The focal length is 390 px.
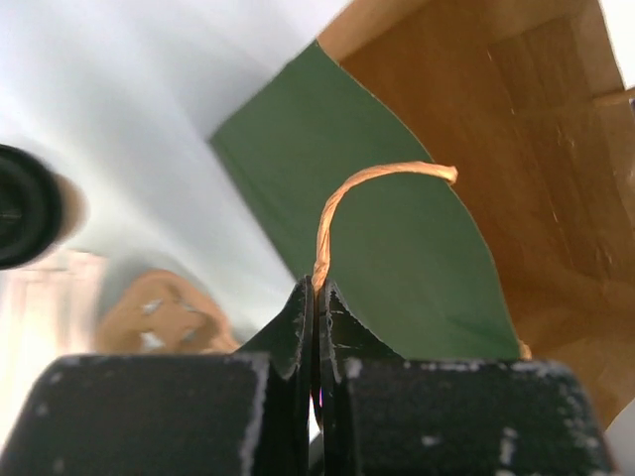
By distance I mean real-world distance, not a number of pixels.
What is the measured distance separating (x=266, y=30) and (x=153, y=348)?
1.117ft

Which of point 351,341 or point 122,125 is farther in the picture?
point 122,125

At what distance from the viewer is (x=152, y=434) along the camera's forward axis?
0.031m

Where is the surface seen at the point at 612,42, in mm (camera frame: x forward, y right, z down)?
(157, 119, -81)

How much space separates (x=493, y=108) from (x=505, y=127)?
1.3 cm

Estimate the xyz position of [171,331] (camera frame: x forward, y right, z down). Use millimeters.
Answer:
(389, -151, 91)

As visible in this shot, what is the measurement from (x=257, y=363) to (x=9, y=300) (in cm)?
41.6

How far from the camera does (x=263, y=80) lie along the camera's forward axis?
393mm

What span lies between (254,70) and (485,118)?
9.89 inches

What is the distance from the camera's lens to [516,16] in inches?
6.86

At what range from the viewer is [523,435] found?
0.100ft

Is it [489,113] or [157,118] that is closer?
[489,113]

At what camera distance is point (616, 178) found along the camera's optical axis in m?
0.190

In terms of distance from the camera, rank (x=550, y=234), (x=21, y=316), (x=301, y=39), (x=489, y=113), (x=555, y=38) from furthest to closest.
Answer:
(x=301, y=39), (x=21, y=316), (x=550, y=234), (x=489, y=113), (x=555, y=38)

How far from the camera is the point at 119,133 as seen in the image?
36.4cm

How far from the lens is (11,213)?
0.857ft

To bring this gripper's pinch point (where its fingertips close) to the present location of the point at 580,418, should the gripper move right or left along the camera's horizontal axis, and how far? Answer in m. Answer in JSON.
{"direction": "right", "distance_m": 0.023}

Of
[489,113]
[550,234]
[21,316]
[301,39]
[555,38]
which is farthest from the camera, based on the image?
[301,39]

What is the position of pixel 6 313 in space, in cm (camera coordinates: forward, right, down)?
(34.6, -28.4, 6.6)

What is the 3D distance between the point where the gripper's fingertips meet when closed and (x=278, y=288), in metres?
0.271

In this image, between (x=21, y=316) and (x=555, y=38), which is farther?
(x=21, y=316)

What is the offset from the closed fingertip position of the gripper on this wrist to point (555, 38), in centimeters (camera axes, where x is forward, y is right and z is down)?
(2.0, 10.5, -10.7)

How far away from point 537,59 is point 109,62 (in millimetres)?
356

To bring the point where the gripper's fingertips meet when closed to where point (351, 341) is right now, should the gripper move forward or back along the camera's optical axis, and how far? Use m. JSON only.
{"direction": "back", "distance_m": 0.064}

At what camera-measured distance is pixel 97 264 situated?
366 millimetres

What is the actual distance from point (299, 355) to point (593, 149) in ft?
0.628

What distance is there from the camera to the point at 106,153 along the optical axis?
1.191 feet
